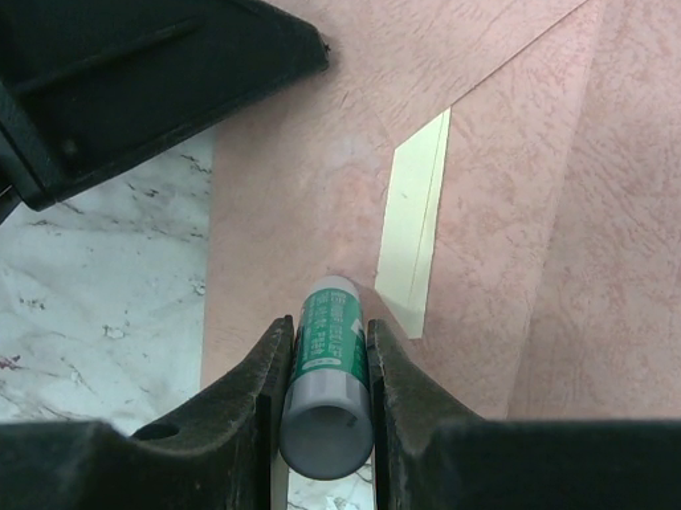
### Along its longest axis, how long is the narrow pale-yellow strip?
0.061 m

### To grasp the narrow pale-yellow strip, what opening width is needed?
0.016 m

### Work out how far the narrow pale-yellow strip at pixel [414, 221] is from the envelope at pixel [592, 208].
0.053 m

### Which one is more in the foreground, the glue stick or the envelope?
the glue stick

